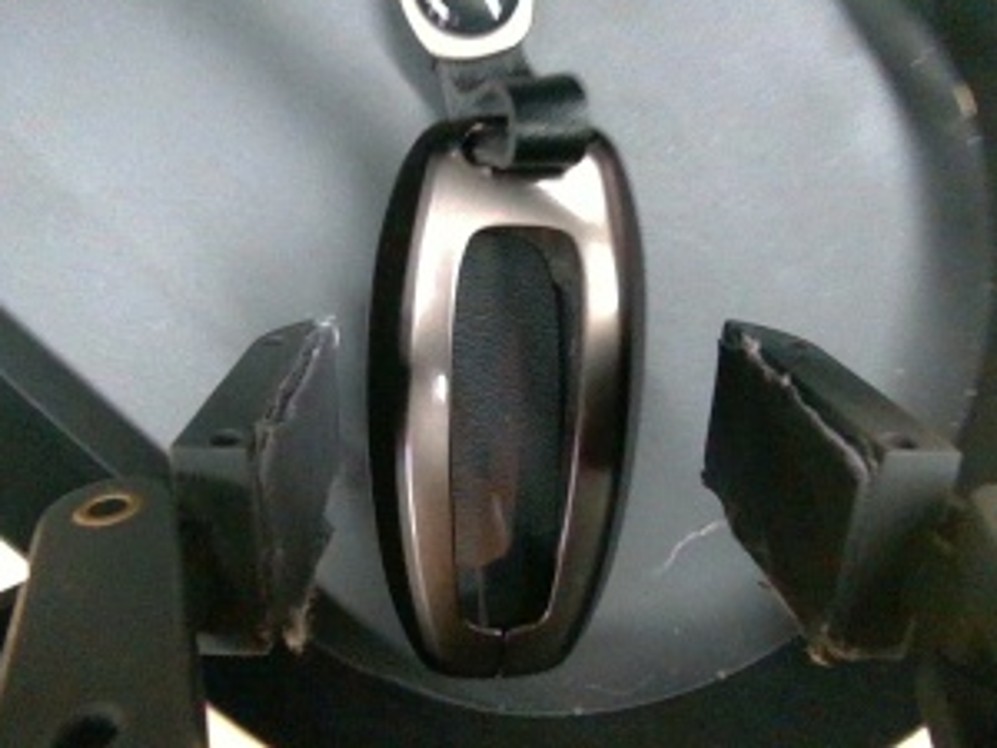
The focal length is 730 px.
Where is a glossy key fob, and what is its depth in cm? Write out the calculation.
Location: (506, 287)
Edges: (470, 671), (520, 179)
Span in the image = √((520 - 470)² + (671 - 179)²) = 495 px
True span ≈ 7.8 cm
Depth = focal length × true span / span in the image = 730 × 7.8 / 495 = 11.5 cm
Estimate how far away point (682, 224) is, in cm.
12.6
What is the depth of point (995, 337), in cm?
13.2
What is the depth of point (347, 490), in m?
0.12
